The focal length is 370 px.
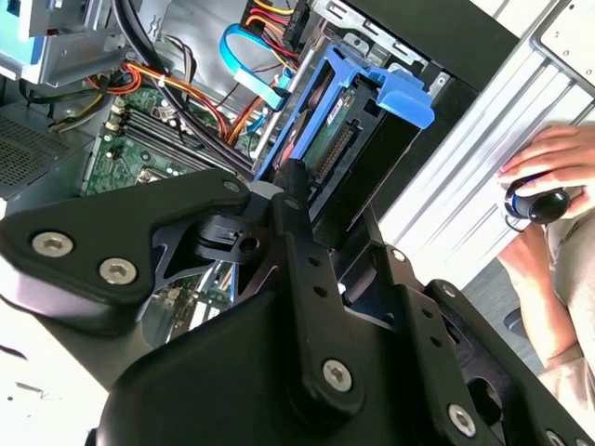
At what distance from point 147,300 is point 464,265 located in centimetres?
52.4

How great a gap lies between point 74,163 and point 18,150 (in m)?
0.06

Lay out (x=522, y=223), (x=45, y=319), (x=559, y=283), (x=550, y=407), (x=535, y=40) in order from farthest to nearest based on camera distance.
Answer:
(x=559, y=283), (x=522, y=223), (x=535, y=40), (x=550, y=407), (x=45, y=319)

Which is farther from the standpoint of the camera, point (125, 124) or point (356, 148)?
point (125, 124)

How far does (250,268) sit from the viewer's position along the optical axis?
4.75 inches

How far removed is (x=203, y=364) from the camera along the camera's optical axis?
0.205ft

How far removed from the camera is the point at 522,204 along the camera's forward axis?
0.43 meters

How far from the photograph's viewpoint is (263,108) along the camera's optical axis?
1.092 ft

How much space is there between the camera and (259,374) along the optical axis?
66 mm

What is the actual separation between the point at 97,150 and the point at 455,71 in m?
0.38

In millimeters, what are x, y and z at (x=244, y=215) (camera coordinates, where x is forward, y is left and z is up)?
(114, 16, 2)

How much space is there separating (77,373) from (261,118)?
0.30 metres

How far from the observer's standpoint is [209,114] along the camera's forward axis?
1.263 ft

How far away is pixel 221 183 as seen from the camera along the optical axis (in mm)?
110

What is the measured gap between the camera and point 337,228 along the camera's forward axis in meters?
0.14

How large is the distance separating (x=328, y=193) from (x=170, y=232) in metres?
0.07

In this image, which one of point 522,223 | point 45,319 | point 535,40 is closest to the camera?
point 45,319

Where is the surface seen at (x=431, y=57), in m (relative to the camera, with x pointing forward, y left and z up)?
(0.220, -0.081, 0.099)

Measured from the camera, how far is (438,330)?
0.09m

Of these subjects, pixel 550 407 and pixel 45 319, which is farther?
pixel 550 407

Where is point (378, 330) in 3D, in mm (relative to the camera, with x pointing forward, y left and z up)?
(90, -20, -27)

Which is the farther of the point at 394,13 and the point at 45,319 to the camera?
the point at 394,13

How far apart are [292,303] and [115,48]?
0.35 meters
